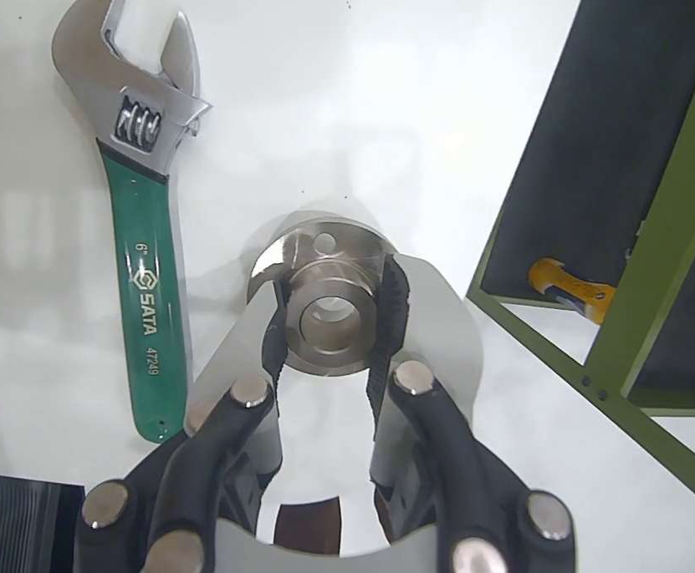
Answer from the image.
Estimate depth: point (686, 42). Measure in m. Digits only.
0.631
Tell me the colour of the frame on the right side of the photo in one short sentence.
The frame is olive green.
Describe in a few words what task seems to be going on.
Gripping a flanged metal part
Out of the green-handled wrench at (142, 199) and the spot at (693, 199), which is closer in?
green-handled wrench
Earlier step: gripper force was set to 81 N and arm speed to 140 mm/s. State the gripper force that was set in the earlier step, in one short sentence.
The gripper force was set to 81 N.
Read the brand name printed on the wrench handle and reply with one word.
SATA
